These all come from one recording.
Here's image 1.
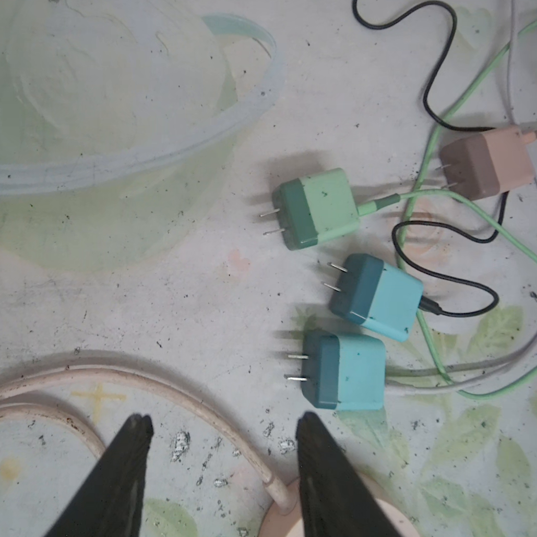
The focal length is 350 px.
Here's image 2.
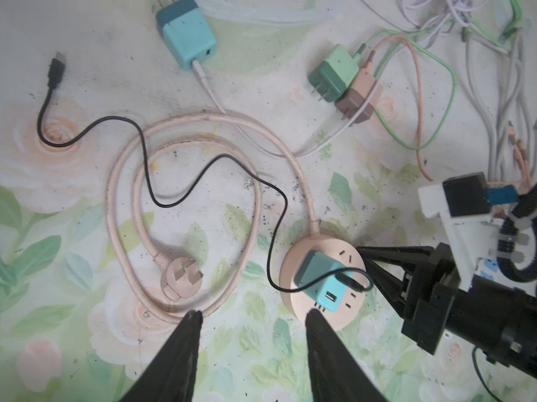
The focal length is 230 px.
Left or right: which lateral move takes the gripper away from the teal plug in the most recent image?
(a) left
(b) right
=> b
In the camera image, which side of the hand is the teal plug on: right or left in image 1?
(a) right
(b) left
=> a
